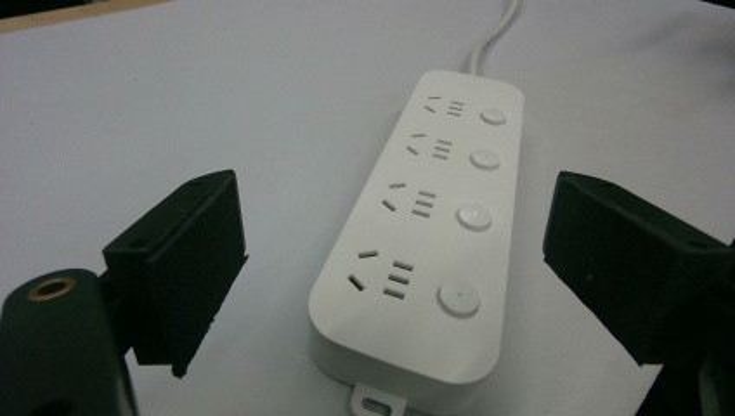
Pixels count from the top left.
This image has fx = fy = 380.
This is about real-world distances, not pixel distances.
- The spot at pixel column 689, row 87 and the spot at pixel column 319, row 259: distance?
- My estimate is 35.7 cm.
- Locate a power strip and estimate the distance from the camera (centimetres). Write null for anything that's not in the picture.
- column 425, row 234, 16.2 cm
